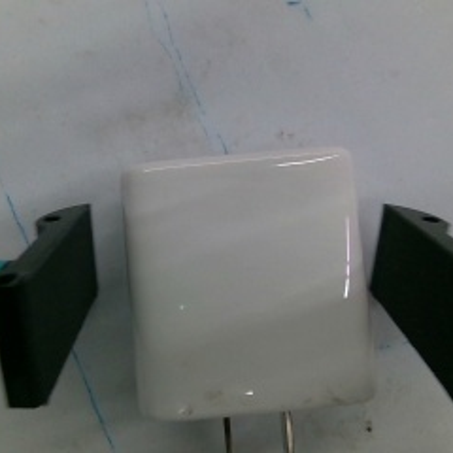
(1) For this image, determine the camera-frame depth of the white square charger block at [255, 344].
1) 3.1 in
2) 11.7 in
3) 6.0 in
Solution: 1) 3.1 in
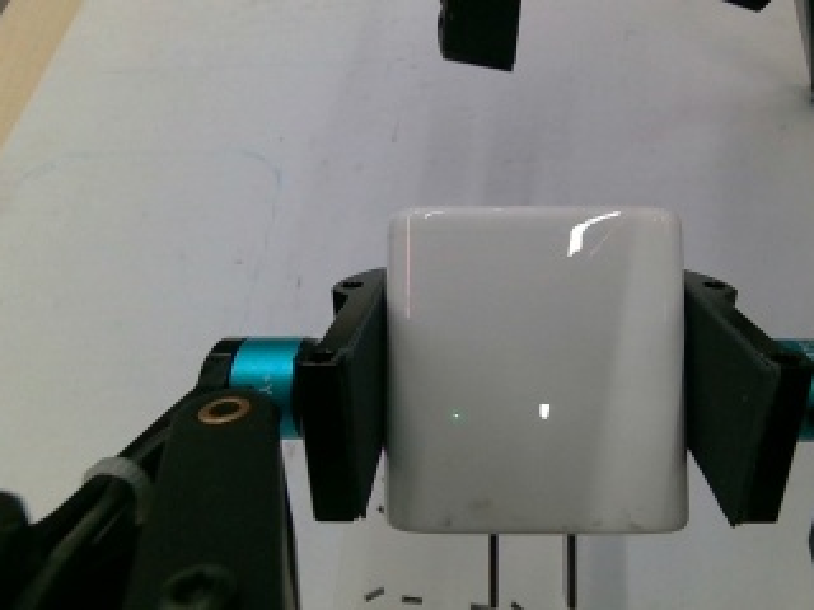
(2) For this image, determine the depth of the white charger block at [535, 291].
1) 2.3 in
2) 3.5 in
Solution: 2) 3.5 in
